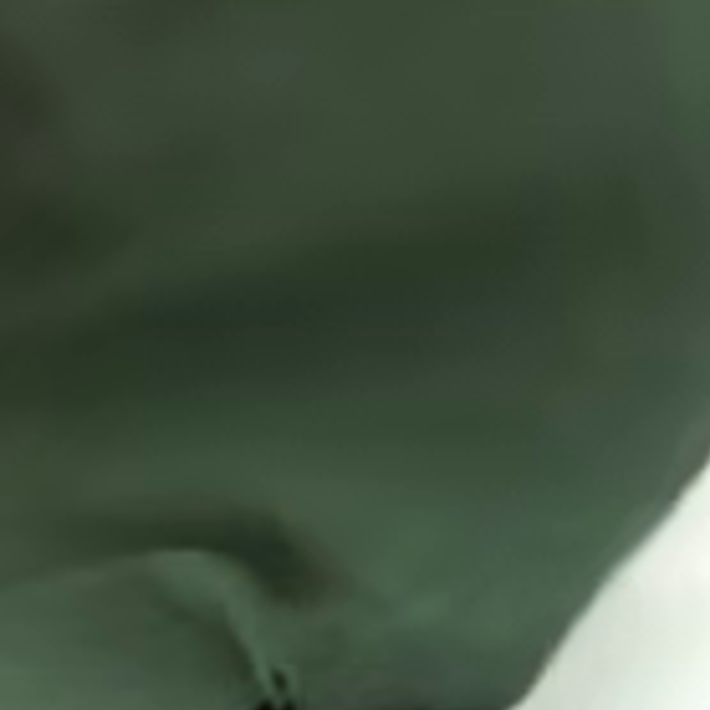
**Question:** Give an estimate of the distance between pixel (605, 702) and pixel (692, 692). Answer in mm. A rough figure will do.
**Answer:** 23 mm

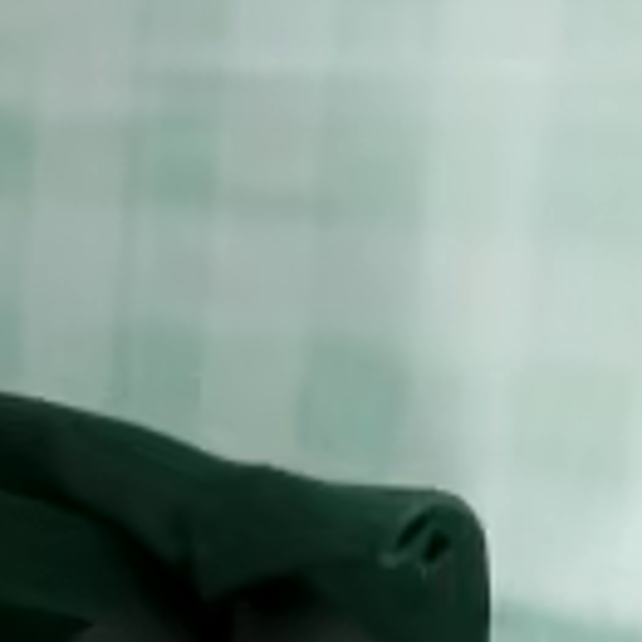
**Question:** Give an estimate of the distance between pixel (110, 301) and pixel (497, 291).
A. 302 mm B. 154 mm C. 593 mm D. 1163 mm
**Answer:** B

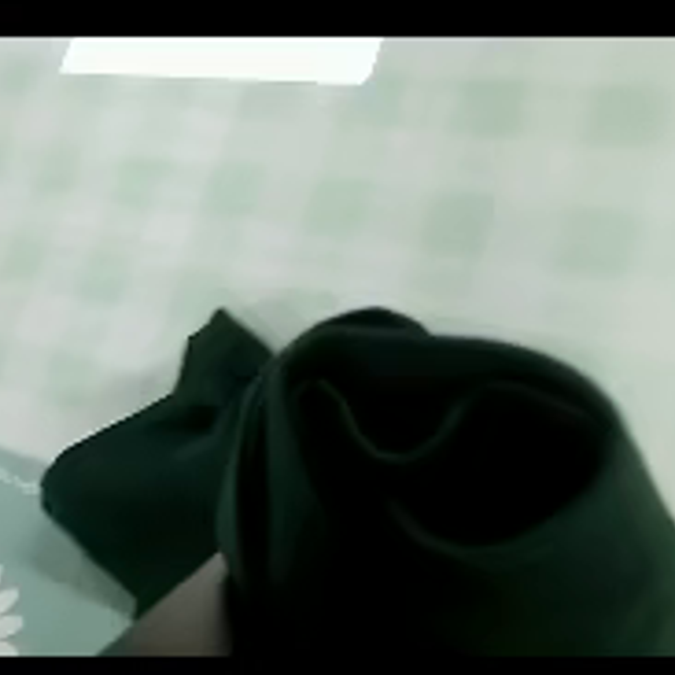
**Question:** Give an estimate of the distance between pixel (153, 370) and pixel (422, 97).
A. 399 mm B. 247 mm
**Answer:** B

